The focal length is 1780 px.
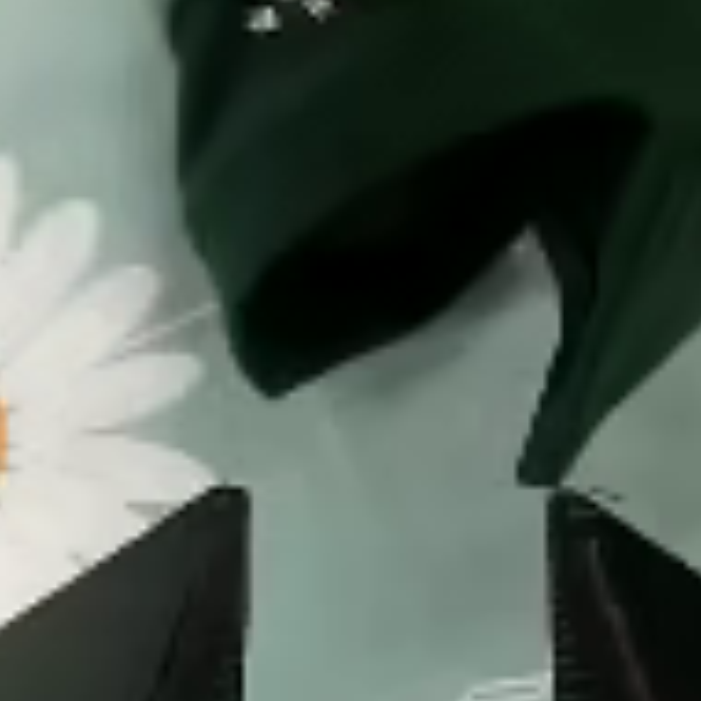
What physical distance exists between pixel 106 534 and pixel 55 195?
0.244 feet

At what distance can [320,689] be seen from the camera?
1.320 feet

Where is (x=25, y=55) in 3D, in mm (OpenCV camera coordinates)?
(-66, -60, 360)

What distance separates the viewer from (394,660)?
1.324ft

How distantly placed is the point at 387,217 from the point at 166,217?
0.156ft

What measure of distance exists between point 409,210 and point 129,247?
60 mm

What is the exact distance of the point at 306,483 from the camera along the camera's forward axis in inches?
15.37

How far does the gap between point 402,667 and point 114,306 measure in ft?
0.348

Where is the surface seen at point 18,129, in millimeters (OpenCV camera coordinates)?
(-68, -45, 363)

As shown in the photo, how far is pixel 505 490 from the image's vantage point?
0.398m

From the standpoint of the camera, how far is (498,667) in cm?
40.8

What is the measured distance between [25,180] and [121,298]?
0.104ft

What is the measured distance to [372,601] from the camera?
1.310 ft

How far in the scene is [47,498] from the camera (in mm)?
381

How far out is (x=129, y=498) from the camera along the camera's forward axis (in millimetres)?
384

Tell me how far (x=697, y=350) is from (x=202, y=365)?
0.364 feet

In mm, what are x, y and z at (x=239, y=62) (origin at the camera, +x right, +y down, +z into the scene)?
(-22, -57, 348)

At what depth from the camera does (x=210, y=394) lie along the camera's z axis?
382 mm
